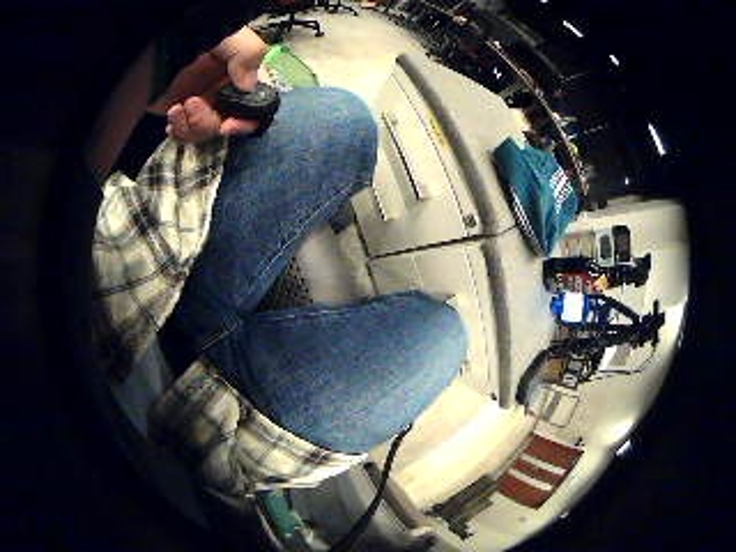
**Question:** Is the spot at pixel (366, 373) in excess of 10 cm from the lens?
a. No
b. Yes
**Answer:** b. Yes

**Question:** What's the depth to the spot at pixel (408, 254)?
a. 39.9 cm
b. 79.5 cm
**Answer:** a. 39.9 cm

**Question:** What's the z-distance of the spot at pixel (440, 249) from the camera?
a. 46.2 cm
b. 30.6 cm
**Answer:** b. 30.6 cm

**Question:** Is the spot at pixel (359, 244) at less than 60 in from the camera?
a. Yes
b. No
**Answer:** a. Yes

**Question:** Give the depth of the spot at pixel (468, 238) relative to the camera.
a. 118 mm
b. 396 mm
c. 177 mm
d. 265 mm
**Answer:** d. 265 mm

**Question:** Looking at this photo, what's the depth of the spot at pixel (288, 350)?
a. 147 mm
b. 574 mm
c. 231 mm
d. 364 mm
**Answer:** a. 147 mm

